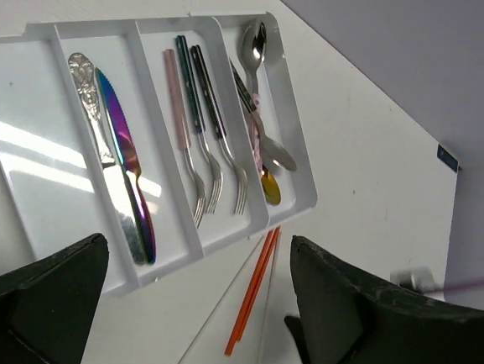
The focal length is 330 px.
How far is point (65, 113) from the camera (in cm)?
32.9
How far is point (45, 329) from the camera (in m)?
0.094
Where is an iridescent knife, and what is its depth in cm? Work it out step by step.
Pixel: (125, 147)
Edge pixels: (106, 77), (155, 257)
Size in the image = √((155 − 106)² + (257 − 77)²) = 187 px
Real size ≈ 20.1 cm
Distance from the camera = focal length × real size ÷ size in the image = 330 × 20.1 ÷ 187 = 35.5 cm
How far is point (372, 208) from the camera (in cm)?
61.0
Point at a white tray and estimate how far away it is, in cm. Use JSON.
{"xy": [18, 75], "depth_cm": 30.8}
